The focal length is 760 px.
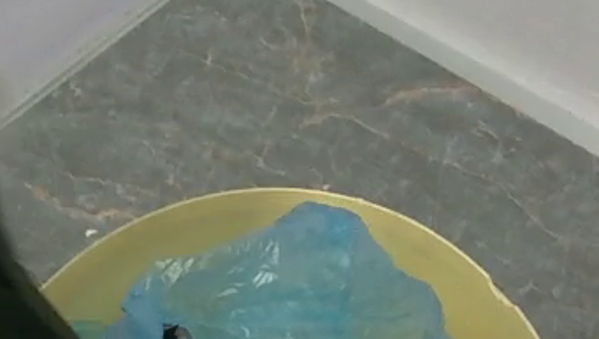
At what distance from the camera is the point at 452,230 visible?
1.926 feet

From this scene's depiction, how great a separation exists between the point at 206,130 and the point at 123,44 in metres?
0.166

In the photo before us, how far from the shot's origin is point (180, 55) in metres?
0.759

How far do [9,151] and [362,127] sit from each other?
0.341 metres

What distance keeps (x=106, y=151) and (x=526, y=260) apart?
1.221 feet

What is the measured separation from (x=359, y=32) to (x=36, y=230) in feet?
1.133

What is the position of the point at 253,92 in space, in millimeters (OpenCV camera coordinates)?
(-44, -69, 710)

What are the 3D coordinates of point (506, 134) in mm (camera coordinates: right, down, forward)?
(157, -25, 633)

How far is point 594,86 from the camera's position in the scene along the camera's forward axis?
2.022ft

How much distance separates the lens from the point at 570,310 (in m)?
0.536

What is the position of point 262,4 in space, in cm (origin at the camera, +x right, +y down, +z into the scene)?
(-4.0, -16.2, 78.1)

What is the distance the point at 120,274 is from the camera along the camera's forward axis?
0.329 meters

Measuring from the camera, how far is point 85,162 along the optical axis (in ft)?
2.280

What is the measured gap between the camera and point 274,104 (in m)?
0.696

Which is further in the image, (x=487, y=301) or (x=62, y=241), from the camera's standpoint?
(x=62, y=241)

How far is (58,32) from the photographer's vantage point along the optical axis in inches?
32.24

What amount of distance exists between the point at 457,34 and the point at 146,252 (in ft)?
1.434

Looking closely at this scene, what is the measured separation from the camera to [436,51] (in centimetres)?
69.9

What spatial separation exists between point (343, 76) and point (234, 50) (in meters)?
0.116
